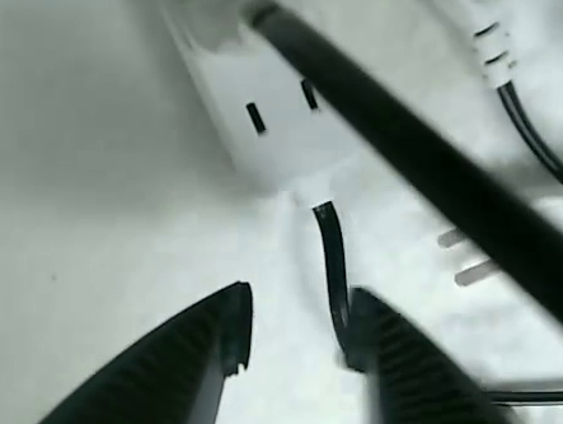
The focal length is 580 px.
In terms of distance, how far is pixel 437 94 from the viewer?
13.4cm

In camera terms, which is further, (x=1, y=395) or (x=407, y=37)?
(x=1, y=395)

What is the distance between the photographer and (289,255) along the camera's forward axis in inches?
5.68

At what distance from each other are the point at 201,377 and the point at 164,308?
50 mm

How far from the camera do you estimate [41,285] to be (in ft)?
0.466

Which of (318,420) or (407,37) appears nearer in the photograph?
(407,37)

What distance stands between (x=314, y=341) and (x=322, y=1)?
8.5 centimetres

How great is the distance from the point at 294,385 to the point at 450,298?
48mm

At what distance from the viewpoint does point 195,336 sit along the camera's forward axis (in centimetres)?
11.0

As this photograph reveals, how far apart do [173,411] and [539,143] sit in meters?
0.104

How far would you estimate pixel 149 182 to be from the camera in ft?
0.444

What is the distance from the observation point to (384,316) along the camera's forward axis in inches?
4.61

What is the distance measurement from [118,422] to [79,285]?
63mm

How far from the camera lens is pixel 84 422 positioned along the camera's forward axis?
0.283 ft

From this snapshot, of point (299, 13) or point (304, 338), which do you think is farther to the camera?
point (304, 338)

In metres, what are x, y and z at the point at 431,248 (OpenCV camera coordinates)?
(0.038, 0.009, 0.146)

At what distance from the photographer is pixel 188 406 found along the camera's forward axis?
0.091m

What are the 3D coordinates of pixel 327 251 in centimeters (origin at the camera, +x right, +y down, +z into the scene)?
(1.1, 1.0, 14.3)

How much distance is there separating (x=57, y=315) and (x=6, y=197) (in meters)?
0.032

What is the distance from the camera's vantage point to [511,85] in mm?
133

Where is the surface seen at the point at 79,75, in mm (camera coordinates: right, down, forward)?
(-44, -30, 126)
